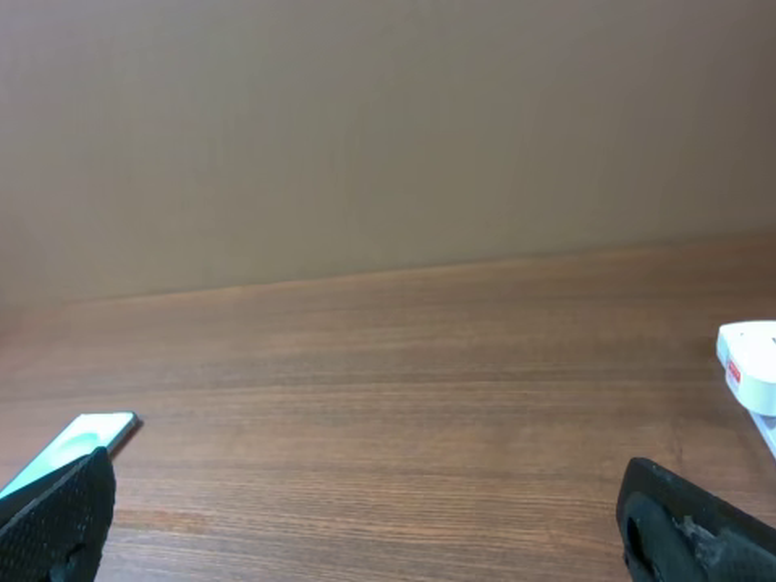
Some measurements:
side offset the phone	Left: 24.3 cm.
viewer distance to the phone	46.0 cm.
